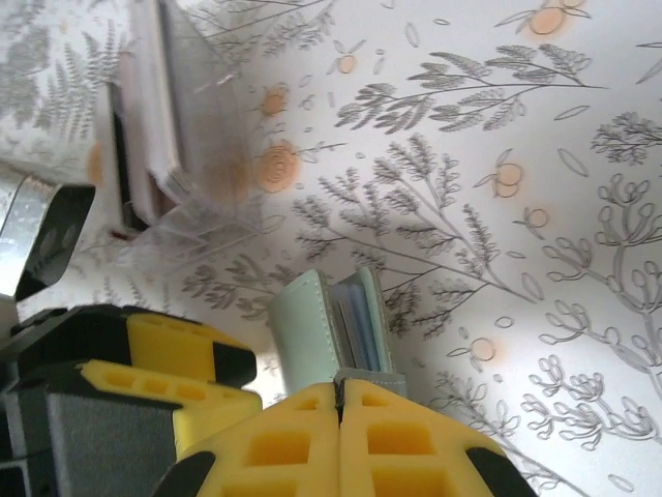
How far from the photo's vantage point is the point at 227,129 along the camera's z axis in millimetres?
215

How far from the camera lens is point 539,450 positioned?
0.480ft

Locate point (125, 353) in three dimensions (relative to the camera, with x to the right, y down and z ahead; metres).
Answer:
(-0.093, 0.047, 0.180)

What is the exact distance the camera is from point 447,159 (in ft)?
0.563

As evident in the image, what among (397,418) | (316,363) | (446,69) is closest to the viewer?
(397,418)

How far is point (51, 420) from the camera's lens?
115mm

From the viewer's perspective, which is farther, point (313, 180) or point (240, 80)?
point (240, 80)

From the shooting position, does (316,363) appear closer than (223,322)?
Yes

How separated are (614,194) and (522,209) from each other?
0.098 feet

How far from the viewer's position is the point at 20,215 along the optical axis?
12.9cm

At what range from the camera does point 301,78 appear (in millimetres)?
217

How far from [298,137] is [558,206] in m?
0.130

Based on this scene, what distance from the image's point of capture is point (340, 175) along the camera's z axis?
0.200 meters

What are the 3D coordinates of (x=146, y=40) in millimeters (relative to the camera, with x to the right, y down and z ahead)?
(-78, -86, 167)

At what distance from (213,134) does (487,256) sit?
0.450 feet

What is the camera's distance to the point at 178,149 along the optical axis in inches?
6.22

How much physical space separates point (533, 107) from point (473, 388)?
0.113 m
